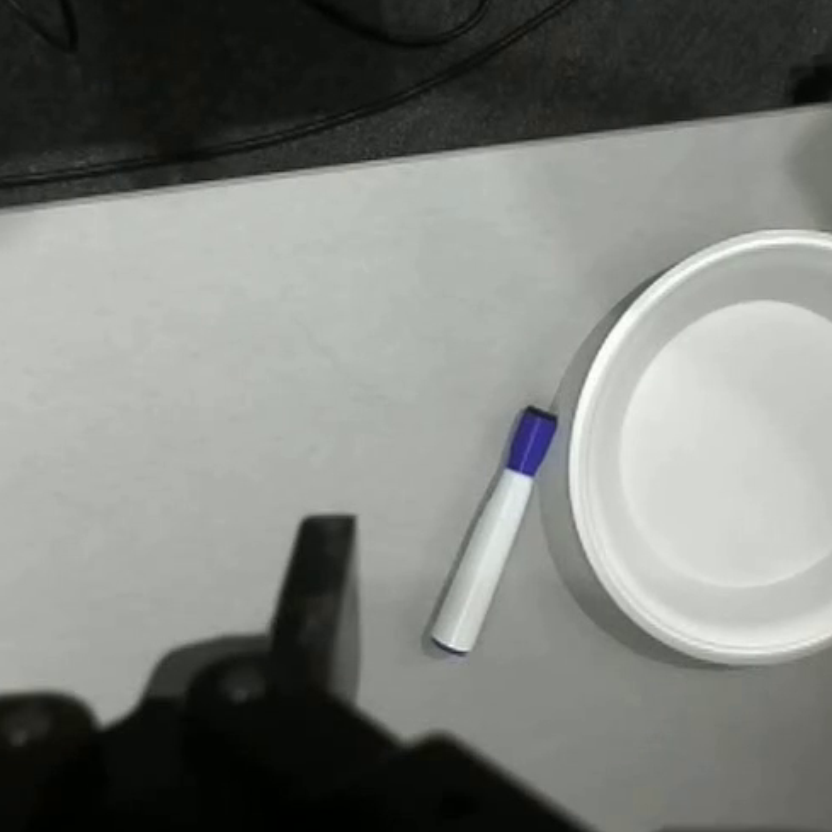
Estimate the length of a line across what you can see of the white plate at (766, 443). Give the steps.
Actual span ≈ 22.7 cm
Opposite edges: (758, 663), (769, 231)
Span in pixels = √((769 − 758)² + (663 − 231)²) = 432 px
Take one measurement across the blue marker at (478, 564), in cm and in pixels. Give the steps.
Actual span ≈ 13.1 cm
Opposite edges: (445, 653), (537, 409)
Span in pixels = √((537 − 445)² + (653 − 409)²) = 261 px
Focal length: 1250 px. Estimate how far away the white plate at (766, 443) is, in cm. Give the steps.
Distance = focal length × actual span ÷ span in pixels = 1250 × 22.7 ÷ 432 = 65.7 cm
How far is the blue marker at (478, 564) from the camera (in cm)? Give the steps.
Distance = focal length × actual span ÷ span in pixels = 1250 × 13.1 ÷ 261 = 62.7 cm
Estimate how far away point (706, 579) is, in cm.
66.6
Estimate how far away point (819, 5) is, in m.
1.407
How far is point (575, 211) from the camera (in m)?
0.614
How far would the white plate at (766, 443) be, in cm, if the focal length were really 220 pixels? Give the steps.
Distance = focal length × actual span ÷ span in pixels = 220 × 22.7 ÷ 432 = 11.6 cm
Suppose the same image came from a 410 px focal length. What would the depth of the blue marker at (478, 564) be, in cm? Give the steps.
Distance = focal length × actual span ÷ span in pixels = 410 × 13.1 ÷ 261 = 20.6 cm
